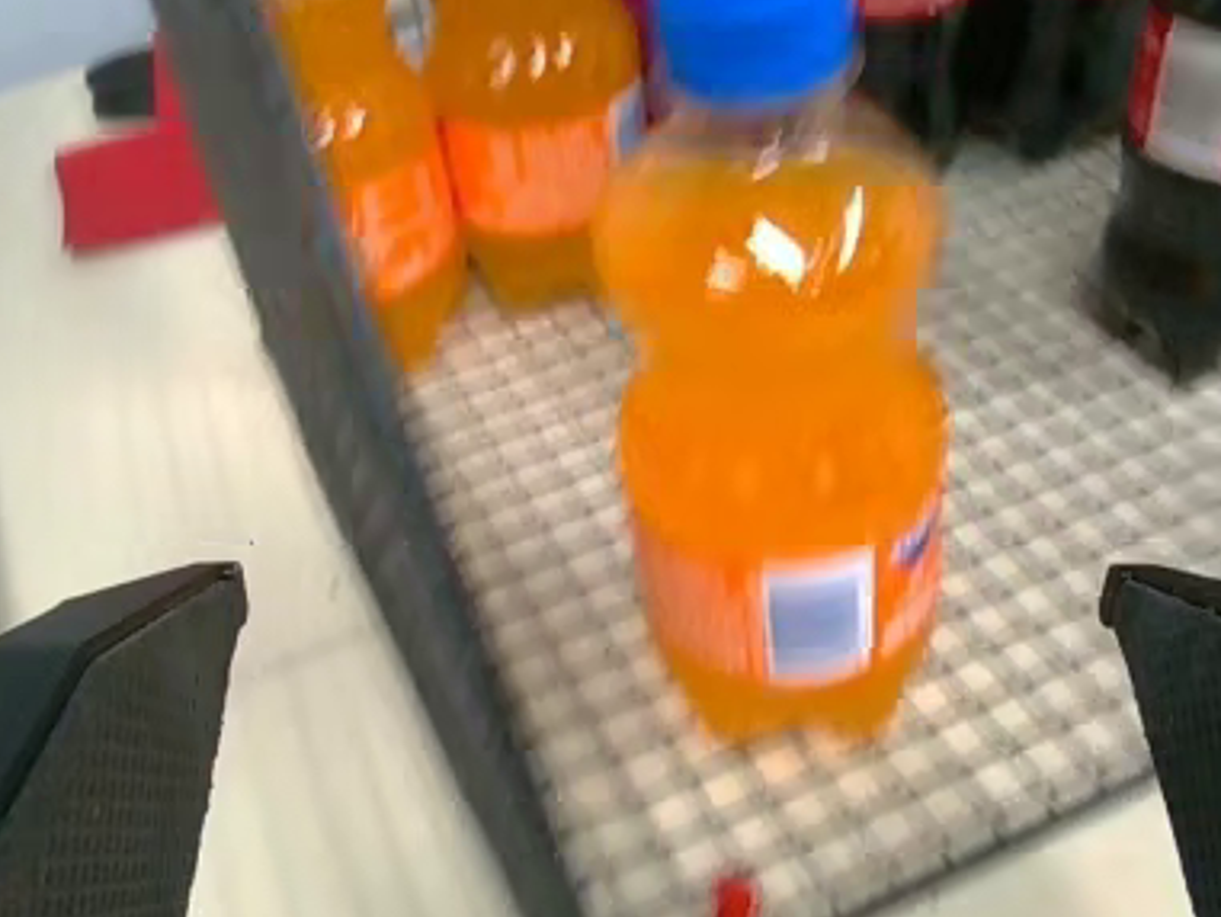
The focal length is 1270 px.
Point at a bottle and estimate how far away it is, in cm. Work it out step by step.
Pixel: (767, 235)
Opposite edges: (635, 338), (910, 330)
Span in the image = √((910 − 635)² + (338 − 330)²) = 275 px
Real span ≈ 4.6 cm
Distance from the camera = focal length × real span ÷ span in the image = 1270 × 4.6 ÷ 275 = 21.2 cm
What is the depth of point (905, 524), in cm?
22.5
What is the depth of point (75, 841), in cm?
7.1
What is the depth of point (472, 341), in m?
0.40
